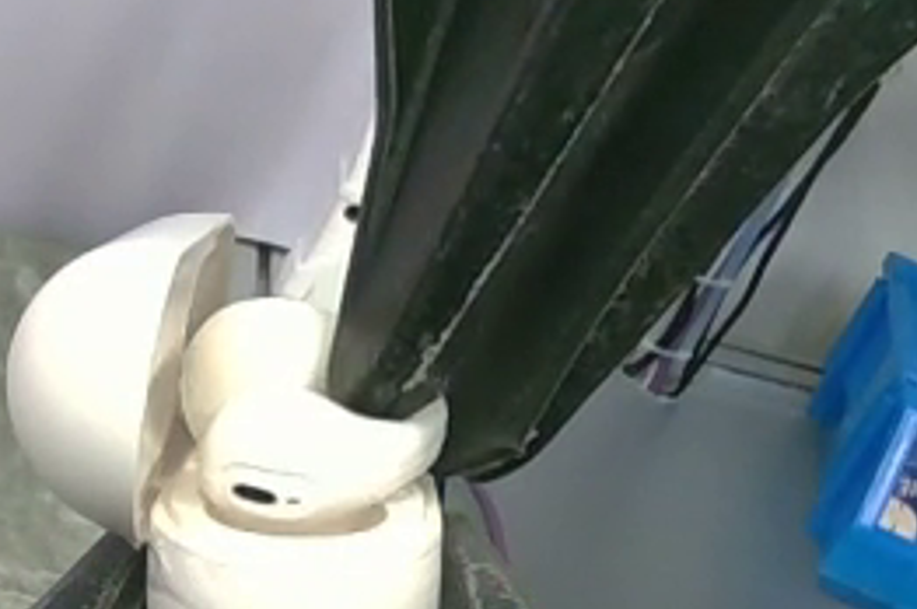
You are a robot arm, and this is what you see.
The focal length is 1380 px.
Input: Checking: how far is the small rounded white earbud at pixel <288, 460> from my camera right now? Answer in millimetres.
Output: Around 107 millimetres.
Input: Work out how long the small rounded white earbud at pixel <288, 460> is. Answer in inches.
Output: around 0.8 inches
